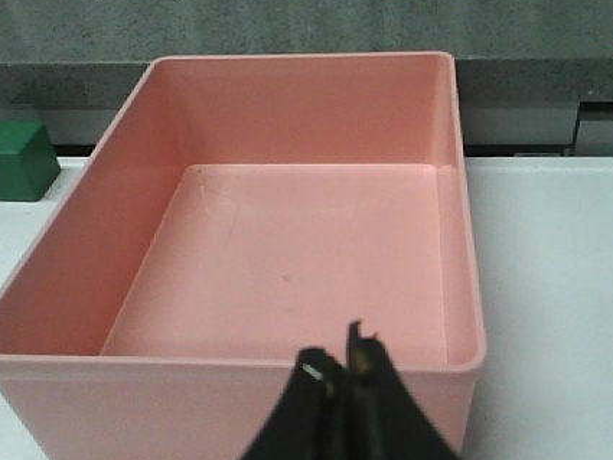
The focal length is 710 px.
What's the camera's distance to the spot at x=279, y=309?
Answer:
18.8 inches
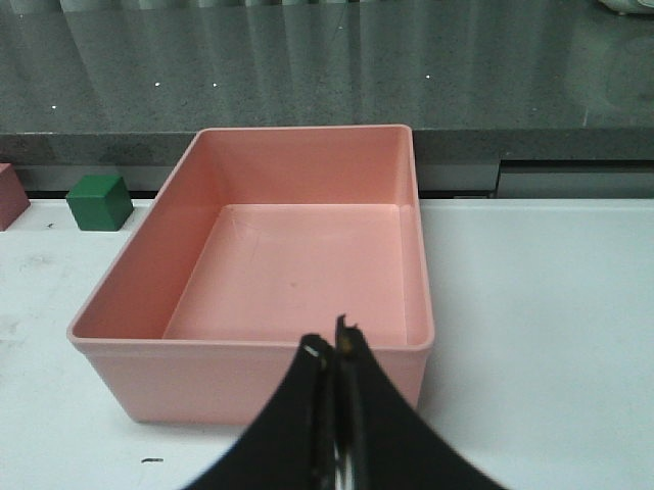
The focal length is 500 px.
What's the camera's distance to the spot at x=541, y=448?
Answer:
14.0 inches
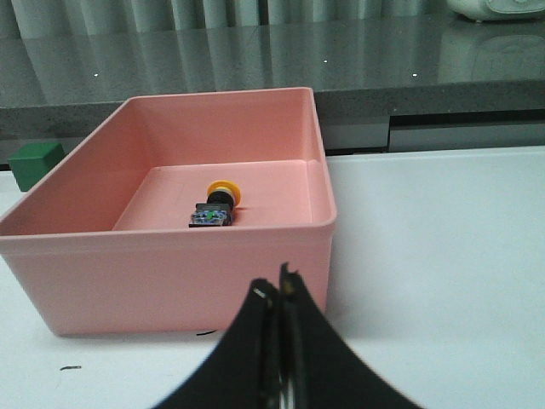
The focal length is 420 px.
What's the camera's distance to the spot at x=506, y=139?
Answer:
22.8 inches
